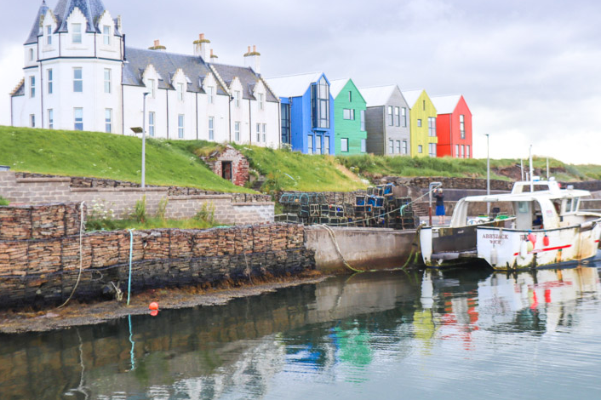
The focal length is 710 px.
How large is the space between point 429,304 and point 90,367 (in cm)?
1032

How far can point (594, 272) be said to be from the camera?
27188 millimetres

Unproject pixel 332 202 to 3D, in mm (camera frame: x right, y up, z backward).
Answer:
(1596, -101, -35206)

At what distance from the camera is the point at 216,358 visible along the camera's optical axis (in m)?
14.4

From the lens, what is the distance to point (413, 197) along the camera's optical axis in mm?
40420

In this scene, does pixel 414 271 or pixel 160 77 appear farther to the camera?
pixel 160 77

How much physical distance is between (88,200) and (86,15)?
73.7ft

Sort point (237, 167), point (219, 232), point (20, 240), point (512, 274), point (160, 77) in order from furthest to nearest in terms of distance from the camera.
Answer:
point (160, 77) > point (237, 167) > point (512, 274) > point (219, 232) > point (20, 240)

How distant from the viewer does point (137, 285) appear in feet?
66.0

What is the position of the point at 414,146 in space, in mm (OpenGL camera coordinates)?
(10117, 4696, -61904)

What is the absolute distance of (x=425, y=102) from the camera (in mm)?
63162

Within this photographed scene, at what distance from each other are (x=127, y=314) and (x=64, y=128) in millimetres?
23985

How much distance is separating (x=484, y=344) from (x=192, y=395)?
6.59 meters

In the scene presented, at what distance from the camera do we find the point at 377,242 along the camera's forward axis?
28.8 m

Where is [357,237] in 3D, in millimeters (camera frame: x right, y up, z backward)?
(2297, -1505, -28220)

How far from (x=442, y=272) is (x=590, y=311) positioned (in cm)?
999

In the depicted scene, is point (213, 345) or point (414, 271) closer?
point (213, 345)

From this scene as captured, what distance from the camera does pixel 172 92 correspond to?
45610 mm

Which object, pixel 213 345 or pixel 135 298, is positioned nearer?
pixel 213 345

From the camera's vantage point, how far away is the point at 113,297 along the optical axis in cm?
1962

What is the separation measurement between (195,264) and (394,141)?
134 feet

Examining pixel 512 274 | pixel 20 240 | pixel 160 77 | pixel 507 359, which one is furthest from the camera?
pixel 160 77

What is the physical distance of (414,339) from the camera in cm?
1592
